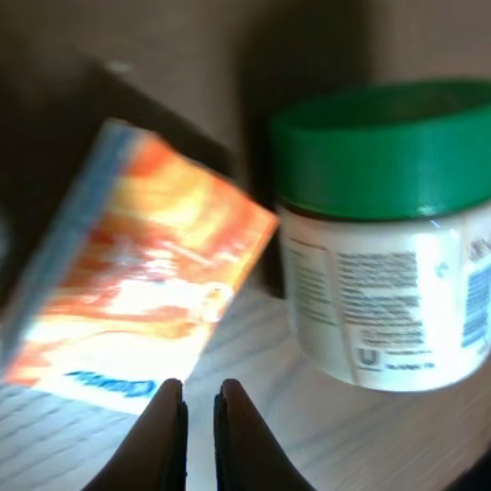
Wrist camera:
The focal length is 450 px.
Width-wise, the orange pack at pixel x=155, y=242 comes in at 5.4 centimeters.
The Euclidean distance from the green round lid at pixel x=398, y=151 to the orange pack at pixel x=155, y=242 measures 6.2 centimeters.
